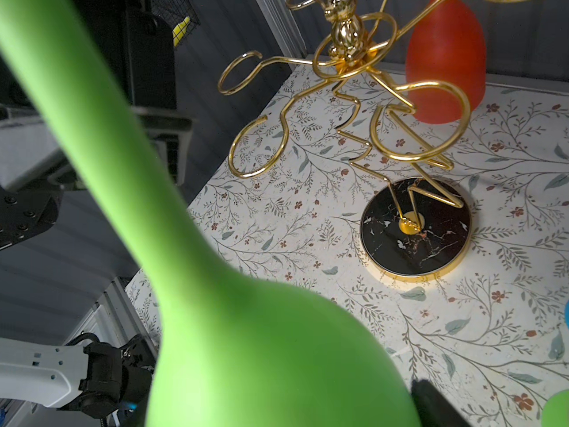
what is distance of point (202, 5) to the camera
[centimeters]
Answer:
67.2 cm
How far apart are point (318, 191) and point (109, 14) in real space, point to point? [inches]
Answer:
18.1 in
